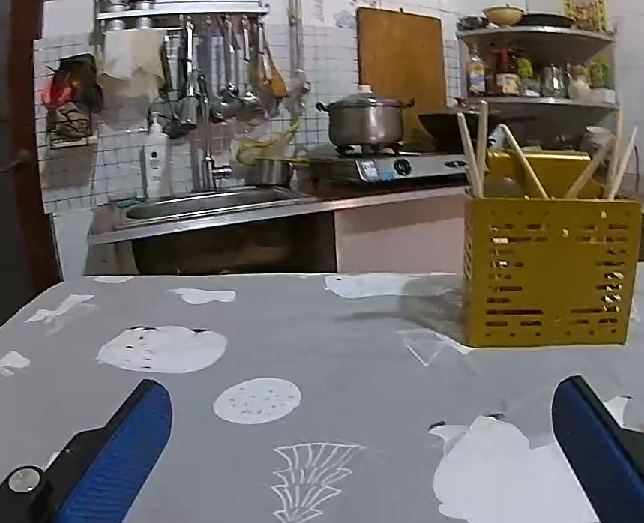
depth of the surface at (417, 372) 34.5cm
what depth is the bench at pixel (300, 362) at 37.3cm
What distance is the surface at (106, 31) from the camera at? 123.8cm
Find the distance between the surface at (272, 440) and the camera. 27.4cm
